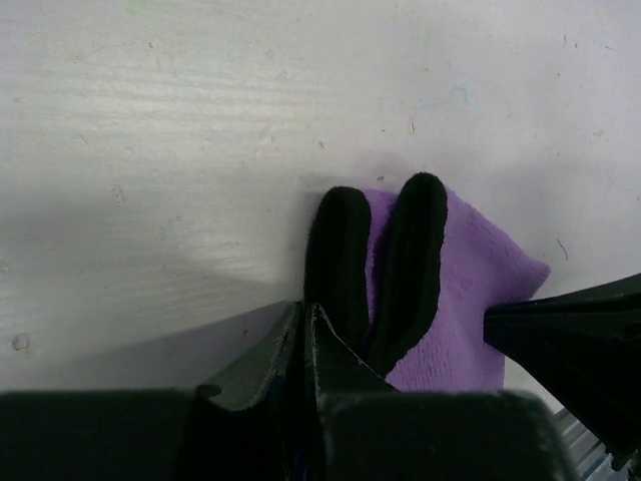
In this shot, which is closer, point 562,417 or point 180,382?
point 180,382

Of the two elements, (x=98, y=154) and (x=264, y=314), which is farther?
(x=264, y=314)

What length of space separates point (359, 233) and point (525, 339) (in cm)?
10.5

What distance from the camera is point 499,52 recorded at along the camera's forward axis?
20.2cm

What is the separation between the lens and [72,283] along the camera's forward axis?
109mm

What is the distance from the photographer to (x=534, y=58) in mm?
221

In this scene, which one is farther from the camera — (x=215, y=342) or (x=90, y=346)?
(x=215, y=342)

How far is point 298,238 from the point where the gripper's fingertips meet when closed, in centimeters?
2.6

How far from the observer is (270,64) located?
0.133 m

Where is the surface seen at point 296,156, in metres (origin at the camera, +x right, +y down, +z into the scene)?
(-0.011, -0.032, 0.144)

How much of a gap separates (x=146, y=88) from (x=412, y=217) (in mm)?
106

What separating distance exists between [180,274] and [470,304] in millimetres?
141

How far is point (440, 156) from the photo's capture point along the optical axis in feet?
0.616

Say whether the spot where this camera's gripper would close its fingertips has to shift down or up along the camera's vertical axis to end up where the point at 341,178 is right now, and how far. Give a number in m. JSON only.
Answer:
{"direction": "up", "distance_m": 0.050}

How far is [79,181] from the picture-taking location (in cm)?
10.6

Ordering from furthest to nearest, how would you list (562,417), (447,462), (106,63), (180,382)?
(562,417) → (180,382) → (106,63) → (447,462)

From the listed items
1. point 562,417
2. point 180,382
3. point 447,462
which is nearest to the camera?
point 447,462

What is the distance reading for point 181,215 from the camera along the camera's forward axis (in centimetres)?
12.3

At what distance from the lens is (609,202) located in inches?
12.11

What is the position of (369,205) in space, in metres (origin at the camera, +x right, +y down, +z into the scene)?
(0.016, -0.015, 0.153)

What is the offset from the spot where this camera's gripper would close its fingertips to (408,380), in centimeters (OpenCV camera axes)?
(4.4, 3.6, 2.4)

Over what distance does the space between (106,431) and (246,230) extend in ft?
0.353

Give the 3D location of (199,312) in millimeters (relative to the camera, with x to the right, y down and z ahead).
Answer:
(-43, 23, 131)

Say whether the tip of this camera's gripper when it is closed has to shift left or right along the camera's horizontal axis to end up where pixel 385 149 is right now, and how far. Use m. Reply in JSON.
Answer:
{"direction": "right", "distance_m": 0.033}

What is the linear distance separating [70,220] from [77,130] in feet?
0.081

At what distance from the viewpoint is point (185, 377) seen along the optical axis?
5.15 inches

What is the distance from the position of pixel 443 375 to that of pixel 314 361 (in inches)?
4.53
